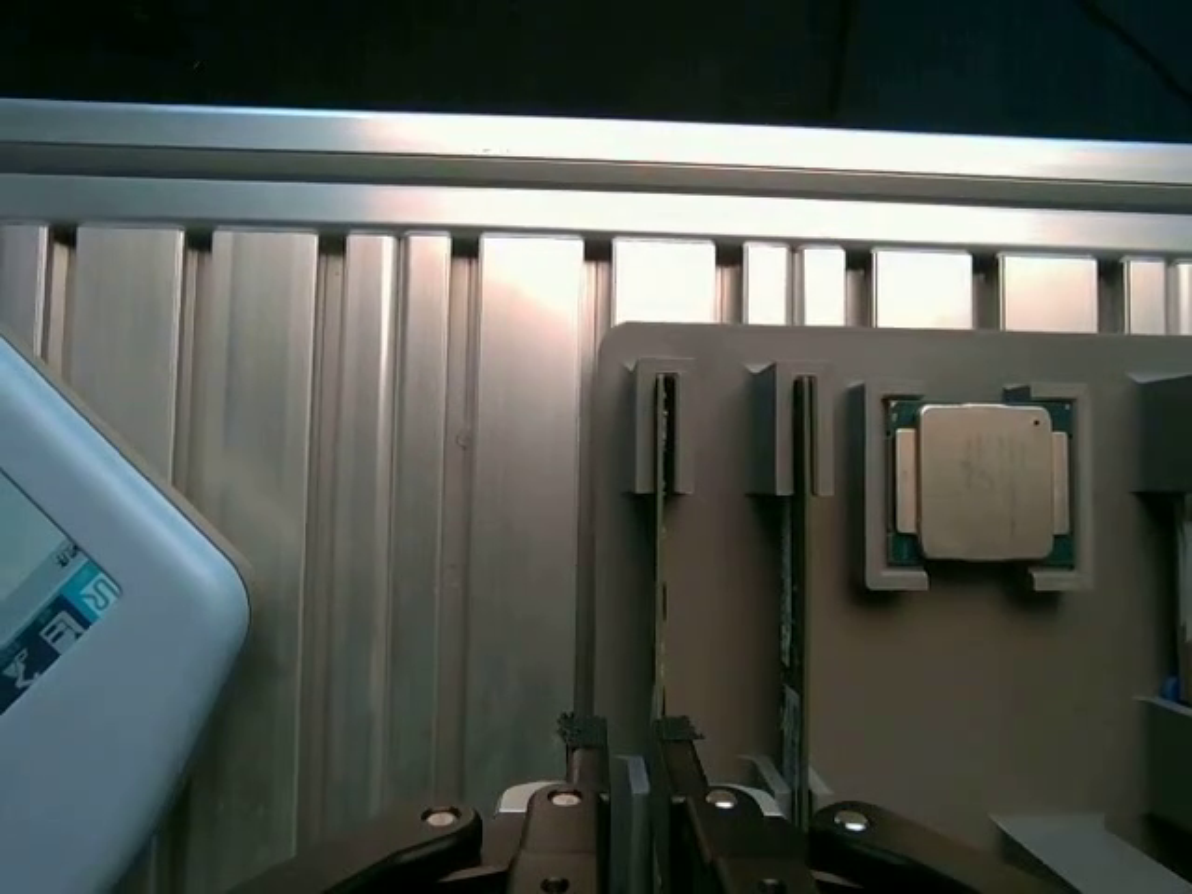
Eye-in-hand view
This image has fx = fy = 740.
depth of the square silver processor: 8 in
